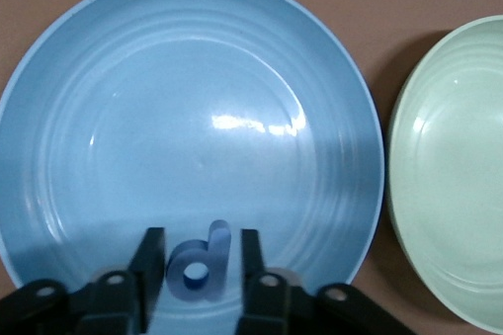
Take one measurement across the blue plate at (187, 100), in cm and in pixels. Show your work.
Real span ~ 19.9 cm
Edge pixels: (13, 72), (368, 247)
Span in the image = sqrt((368 - 13)**2 + (247 - 72)**2) = 396 px
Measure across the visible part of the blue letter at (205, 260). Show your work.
Real span ~ 2.4 cm
Edge pixels: (170, 256), (227, 263)
Span in the image = sqrt((227 - 170)**2 + (263 - 256)**2) = 57 px
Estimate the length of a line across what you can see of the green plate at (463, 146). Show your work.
Real span ~ 16.8 cm
Edge pixels: (463, 26), (463, 318)
Span in the image = 318 - 26 = 292 px
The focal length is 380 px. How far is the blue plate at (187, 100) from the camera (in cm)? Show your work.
Distance = focal length * real span / span in the image = 380 * 19.9 / 396 = 19.1 cm
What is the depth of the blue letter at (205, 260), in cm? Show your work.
Distance = focal length * real span / span in the image = 380 * 2.4 / 57 = 16.0 cm
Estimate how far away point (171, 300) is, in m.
0.195
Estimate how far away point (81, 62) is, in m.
0.194
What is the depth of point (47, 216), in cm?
18.5
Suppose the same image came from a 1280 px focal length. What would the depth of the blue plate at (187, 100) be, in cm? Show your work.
Distance = focal length * real span / span in the image = 1280 * 19.9 / 396 = 64.3 cm
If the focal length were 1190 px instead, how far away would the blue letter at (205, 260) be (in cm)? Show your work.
Distance = focal length * real span / span in the image = 1190 * 2.4 / 57 = 50.1 cm
